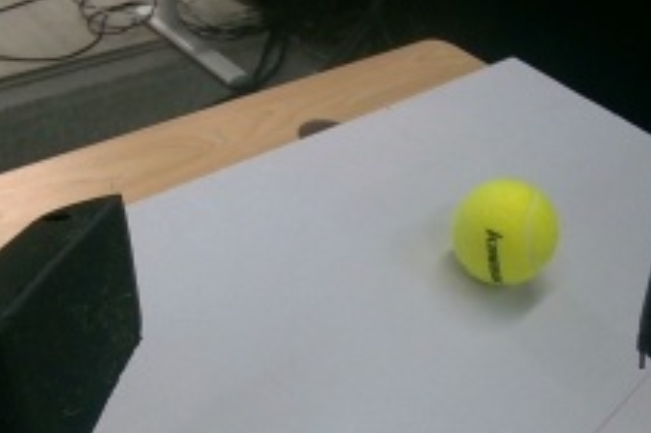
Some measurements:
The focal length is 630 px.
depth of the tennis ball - 372 millimeters
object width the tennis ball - 61 millimeters
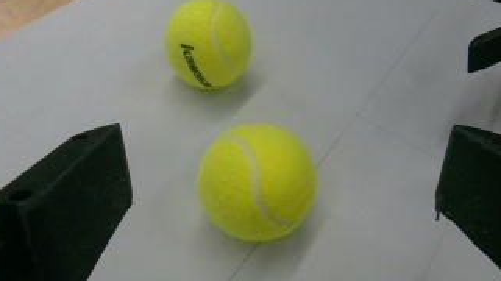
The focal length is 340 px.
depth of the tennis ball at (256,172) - 164 millimeters
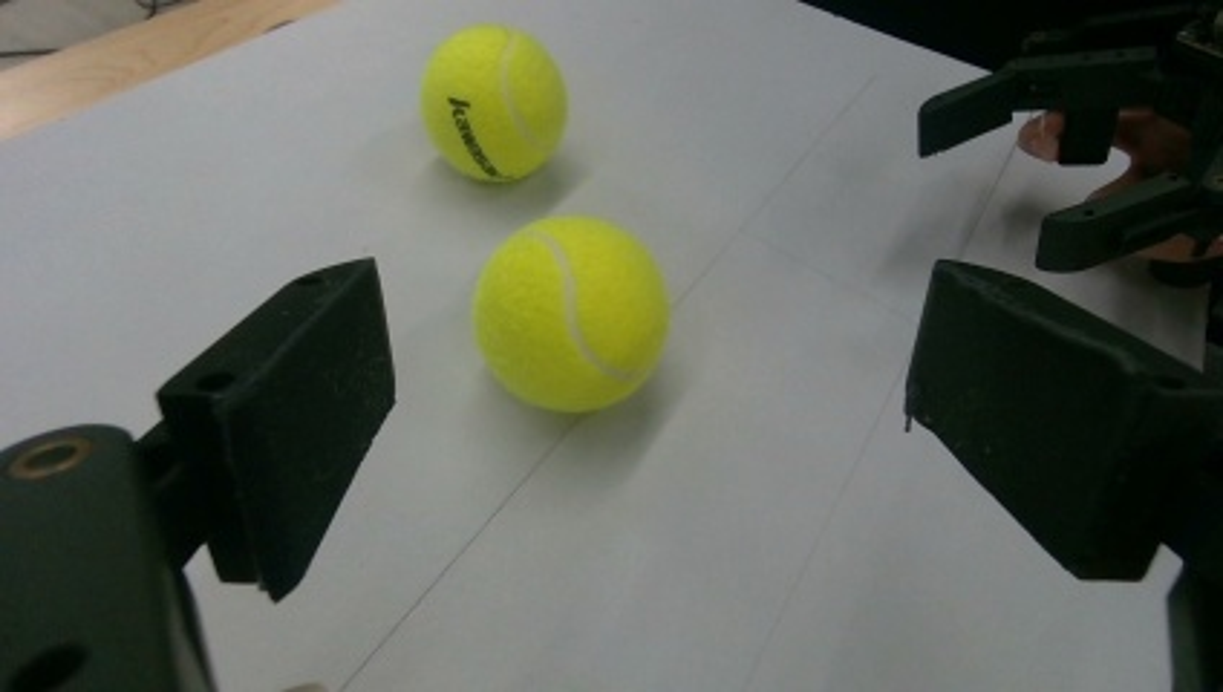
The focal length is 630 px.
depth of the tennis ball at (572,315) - 186 millimeters
